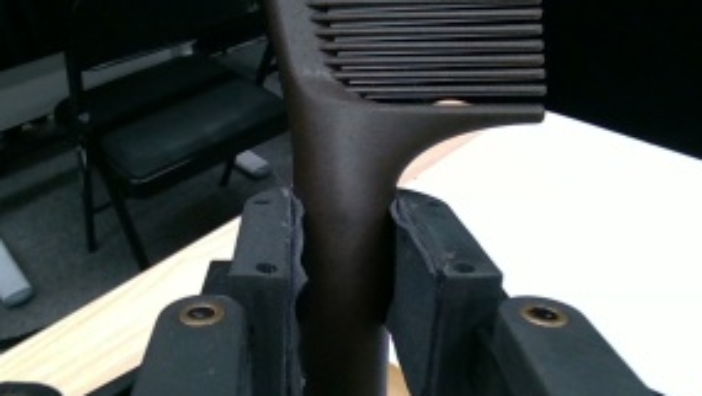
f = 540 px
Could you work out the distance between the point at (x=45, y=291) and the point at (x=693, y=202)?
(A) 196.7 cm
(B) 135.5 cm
(B)
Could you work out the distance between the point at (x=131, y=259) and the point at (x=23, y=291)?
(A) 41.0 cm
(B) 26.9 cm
(B)
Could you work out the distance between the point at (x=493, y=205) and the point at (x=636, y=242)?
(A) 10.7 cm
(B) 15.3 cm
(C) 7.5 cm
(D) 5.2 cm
(A)
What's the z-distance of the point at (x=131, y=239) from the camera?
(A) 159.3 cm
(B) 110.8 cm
(B)
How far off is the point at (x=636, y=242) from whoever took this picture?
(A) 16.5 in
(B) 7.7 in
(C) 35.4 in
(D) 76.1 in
(A)
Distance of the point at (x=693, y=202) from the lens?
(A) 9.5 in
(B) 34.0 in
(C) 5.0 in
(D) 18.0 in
(D)
